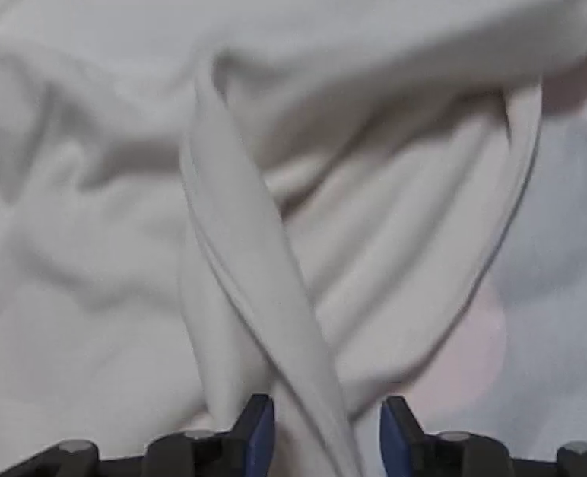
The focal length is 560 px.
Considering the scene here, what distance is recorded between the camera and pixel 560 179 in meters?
0.226

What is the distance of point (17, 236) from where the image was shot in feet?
0.840

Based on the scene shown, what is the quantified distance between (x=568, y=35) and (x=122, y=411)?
25.3 cm

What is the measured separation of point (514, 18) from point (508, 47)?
0.044 feet

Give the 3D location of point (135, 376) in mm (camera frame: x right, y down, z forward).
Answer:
(-64, 55, 219)

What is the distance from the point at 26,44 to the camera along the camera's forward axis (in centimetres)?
26.5

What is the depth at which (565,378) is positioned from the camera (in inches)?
7.52

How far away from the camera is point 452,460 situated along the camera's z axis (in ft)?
0.309

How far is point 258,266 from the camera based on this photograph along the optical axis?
17.5cm

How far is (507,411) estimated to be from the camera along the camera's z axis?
190 millimetres

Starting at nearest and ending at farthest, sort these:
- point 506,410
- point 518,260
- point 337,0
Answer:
point 506,410, point 518,260, point 337,0

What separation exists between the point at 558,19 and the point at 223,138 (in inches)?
6.20

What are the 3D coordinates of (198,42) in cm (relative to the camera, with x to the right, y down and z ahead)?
(-5.1, -10.3, 28.7)

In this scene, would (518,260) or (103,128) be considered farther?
(103,128)

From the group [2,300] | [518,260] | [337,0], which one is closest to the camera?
[518,260]

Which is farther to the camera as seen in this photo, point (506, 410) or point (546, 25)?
point (546, 25)

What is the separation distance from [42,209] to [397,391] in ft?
0.606

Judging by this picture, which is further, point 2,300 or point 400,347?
point 2,300

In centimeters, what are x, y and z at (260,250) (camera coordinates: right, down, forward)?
(-1.0, 0.4, 17.8)

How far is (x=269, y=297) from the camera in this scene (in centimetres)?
17.1

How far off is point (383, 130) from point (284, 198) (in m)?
0.052

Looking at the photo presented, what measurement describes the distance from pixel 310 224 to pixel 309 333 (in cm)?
7.3

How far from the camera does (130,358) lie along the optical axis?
0.222m
